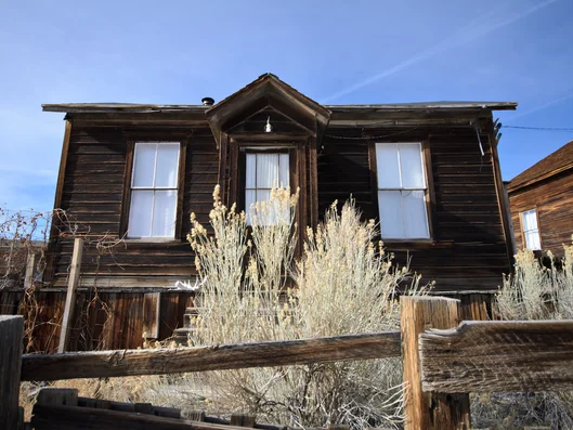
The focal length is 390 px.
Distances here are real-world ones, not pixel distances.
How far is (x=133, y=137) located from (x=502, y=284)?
8.01 metres

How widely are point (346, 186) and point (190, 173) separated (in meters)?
3.25

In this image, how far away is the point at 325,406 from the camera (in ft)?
9.17

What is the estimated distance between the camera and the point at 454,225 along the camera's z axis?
7.99 meters

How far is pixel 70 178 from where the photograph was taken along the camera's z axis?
7.88 m

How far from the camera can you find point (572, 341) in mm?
1616

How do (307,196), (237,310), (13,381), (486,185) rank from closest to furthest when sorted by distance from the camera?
(13,381)
(237,310)
(307,196)
(486,185)

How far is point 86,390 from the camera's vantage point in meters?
3.93

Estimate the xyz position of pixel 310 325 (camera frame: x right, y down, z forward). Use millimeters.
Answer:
(186, 873, 3073)

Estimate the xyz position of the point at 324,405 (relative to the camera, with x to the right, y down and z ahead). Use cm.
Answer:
(27, 135, 276)

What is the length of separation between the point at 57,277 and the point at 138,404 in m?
6.89

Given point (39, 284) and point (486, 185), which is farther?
point (486, 185)

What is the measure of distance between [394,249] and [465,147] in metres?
2.75

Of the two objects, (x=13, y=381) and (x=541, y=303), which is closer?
(x=13, y=381)

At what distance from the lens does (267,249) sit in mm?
3426

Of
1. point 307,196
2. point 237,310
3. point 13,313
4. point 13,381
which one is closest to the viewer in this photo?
point 13,381

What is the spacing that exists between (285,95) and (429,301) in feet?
19.8

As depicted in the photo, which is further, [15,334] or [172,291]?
[172,291]

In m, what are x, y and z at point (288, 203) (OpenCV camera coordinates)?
(0.02, -0.13, 4.29)

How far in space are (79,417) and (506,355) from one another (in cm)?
181

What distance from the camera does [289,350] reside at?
171 centimetres

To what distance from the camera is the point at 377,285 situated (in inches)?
150

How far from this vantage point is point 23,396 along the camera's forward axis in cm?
363
